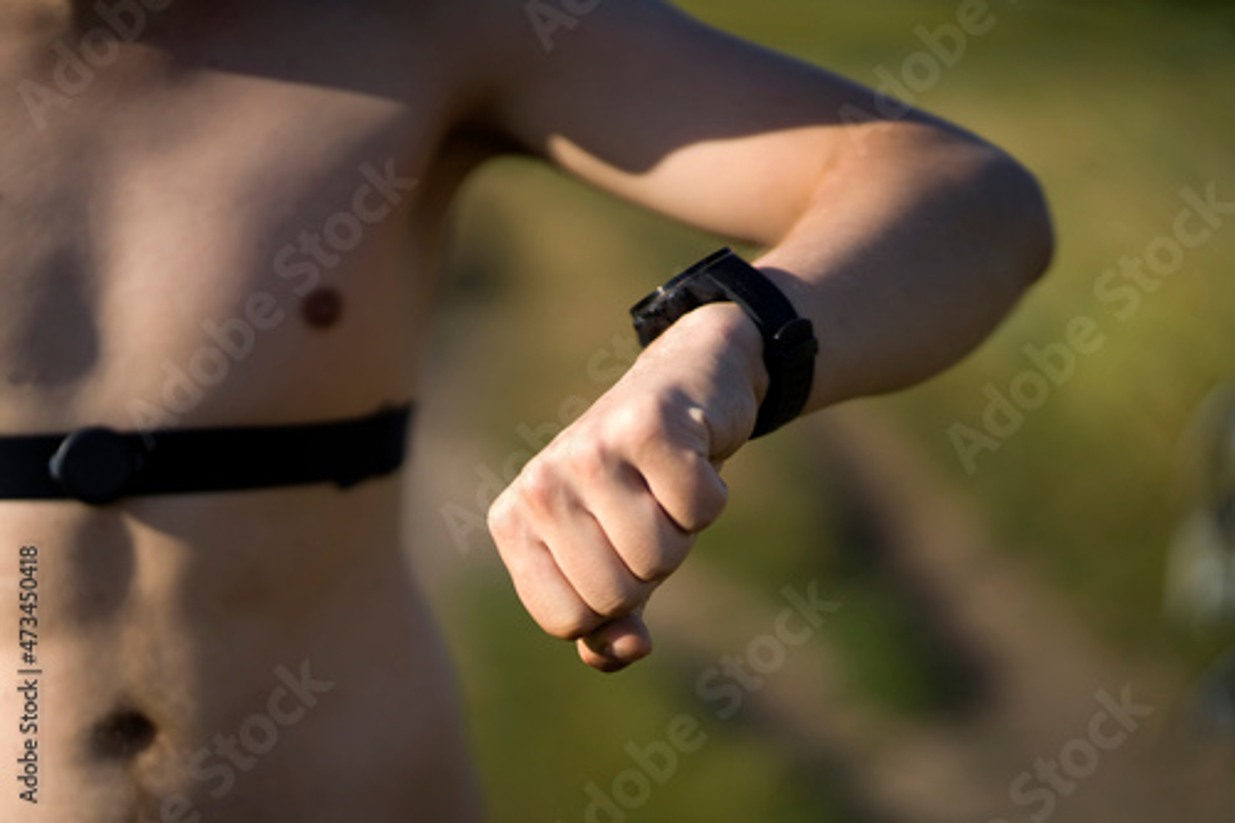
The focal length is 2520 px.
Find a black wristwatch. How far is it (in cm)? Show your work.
Location: (769, 322)
Endpoints: (678, 275), (808, 381)
Apparent span = √((808 − 678)² + (381 − 275)²) = 168 px
True span ≈ 6.3 cm
Distance from the camera = focal length × true span ÷ apparent span = 2520 × 6.3 ÷ 168 = 94.5 cm
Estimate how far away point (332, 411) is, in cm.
113.5
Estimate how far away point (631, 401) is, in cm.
86.2
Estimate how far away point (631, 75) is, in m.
1.14
